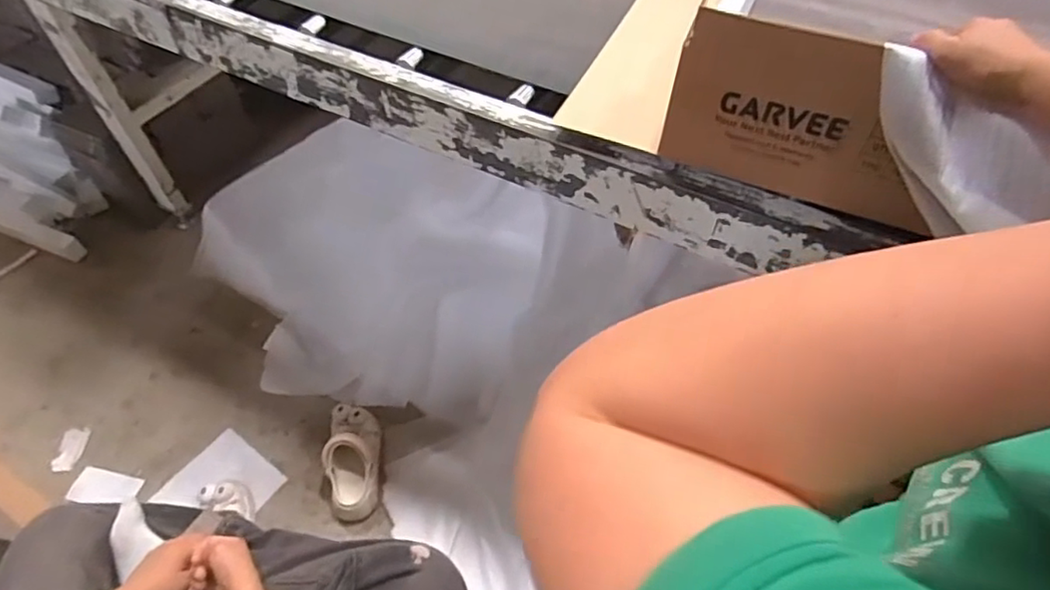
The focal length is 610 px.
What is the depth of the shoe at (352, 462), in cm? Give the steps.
Opposite edges: (352, 404), (348, 523)
Physical size across the line of sight ≈ 25.3 cm
Size in pixels = √((352 − 348)² + (523 − 404)²) = 119 px
Depth = focal length × physical size / size in pixels = 610 × 25.3 / 119 = 129.7 cm
